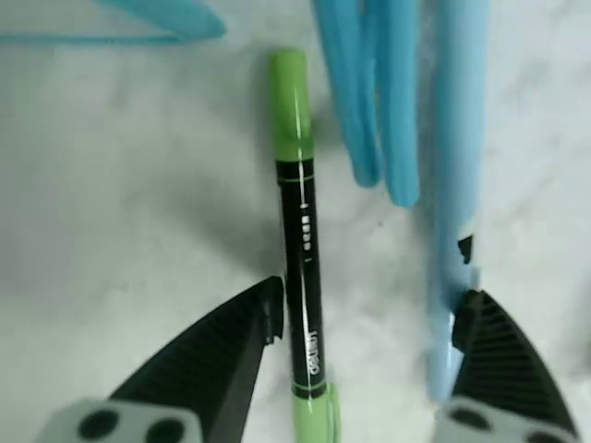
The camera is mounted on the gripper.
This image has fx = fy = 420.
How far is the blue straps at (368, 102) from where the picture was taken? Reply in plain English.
The distance between the lens and the blue straps at (368, 102) is 5 inches.

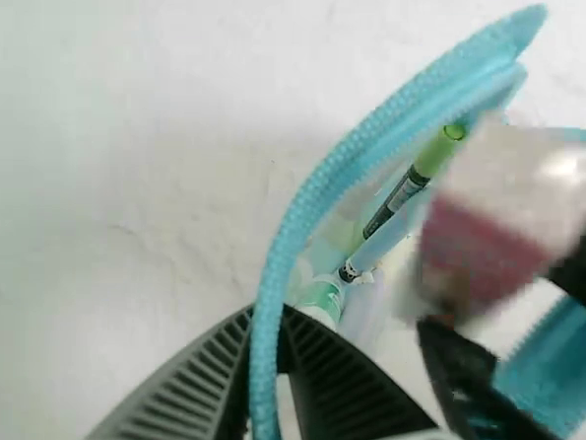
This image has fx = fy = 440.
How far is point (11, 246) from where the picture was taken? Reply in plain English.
The distance between the lens and point (11, 246) is 12 inches.

